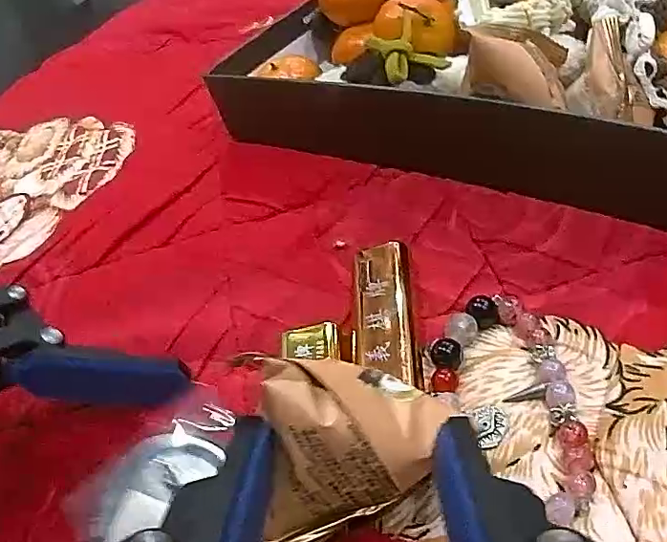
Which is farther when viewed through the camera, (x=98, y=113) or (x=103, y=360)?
(x=98, y=113)

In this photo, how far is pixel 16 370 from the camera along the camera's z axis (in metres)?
0.161

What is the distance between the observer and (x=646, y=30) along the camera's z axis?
0.193m

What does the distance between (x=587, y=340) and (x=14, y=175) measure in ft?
1.203

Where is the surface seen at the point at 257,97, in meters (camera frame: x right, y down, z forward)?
(-0.036, -0.082, 0.267)

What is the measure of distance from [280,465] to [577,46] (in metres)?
0.206

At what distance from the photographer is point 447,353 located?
0.169 metres

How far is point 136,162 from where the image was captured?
0.316 metres

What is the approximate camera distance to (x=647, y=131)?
0.530 feet

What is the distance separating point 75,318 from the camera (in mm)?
234

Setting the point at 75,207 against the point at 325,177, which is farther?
the point at 75,207

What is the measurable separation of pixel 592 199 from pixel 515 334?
63mm

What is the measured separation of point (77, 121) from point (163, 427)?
29.0cm

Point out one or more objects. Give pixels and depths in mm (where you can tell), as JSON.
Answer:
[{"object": "dark tray", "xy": [586, 179], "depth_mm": 191}, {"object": "brown paper snack packet", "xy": [347, 446], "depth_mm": 116}, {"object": "bead bracelet", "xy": [538, 389]}]

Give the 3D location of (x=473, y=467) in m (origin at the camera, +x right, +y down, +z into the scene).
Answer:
(0.025, 0.035, 0.098)

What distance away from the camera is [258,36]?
30.4cm

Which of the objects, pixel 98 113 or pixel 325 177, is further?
pixel 98 113

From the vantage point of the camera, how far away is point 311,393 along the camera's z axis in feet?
0.386
